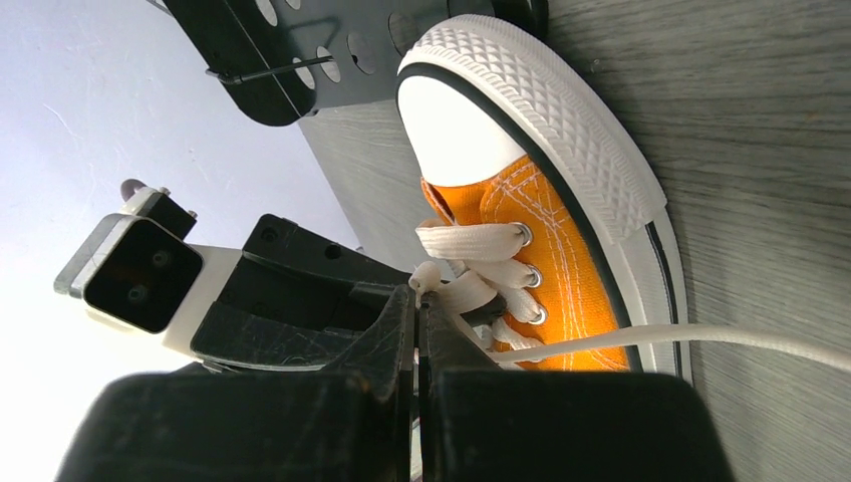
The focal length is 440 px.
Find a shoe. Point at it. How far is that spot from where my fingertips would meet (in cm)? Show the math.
Where the fingertips would meet: at (419, 291), depth ~ 14.9 cm
Shoe: at (551, 235), depth ~ 13.3 cm
Forward = object depth - fingertip depth = 13.3 - 14.9 = -1.6 cm
Right of the fingertips ~ 4.1 cm
Down from the fingertips ~ -1.9 cm
Distance = sqrt(forward**2 + right**2 + down**2) = sqrt((-1.6)**2 + 4.1**2 + (-1.9)**2) = 4.8 cm
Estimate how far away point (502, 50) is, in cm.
12.2
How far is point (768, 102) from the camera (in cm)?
9.4
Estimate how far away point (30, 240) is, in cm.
64.2
